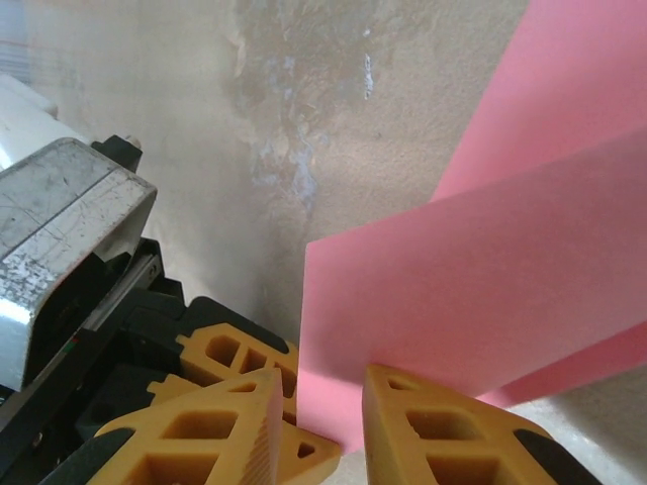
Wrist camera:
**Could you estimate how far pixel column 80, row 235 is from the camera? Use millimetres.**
80

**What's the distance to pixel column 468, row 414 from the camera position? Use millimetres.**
69

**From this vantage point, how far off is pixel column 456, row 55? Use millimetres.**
97

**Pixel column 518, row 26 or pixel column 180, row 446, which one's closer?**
pixel column 180, row 446

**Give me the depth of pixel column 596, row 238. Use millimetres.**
67

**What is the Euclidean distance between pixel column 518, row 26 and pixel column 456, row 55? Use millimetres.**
15

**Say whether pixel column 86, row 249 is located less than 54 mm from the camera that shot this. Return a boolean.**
false

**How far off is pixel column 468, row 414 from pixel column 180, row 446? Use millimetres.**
48

